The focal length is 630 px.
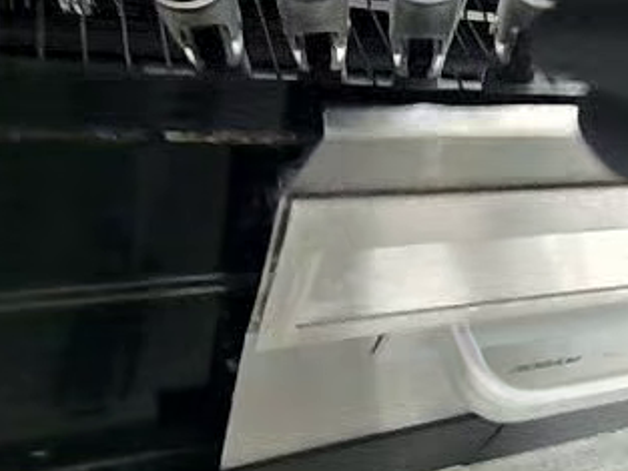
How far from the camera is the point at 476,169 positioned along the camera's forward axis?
0.15m

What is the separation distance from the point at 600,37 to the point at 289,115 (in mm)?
82

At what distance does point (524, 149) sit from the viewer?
144 mm

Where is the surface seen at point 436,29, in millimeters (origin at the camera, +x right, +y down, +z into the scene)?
(26, -44, 133)

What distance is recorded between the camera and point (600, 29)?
61 millimetres

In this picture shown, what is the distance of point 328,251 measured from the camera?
16.5 centimetres

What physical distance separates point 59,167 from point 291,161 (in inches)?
1.86

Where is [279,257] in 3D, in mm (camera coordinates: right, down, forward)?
(-9, 6, 166)

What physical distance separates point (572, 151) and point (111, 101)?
0.10 m

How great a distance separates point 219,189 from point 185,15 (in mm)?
39

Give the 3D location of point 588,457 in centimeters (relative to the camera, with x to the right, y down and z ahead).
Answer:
(36.3, 29.8, 77.4)

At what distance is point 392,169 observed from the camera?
0.480 ft

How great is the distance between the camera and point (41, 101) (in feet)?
0.43

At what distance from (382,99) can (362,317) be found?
0.07 meters

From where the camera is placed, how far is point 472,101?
5.42 inches

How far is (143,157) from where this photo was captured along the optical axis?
141mm

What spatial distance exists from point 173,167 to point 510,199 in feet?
0.27

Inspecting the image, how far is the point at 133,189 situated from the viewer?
149 millimetres
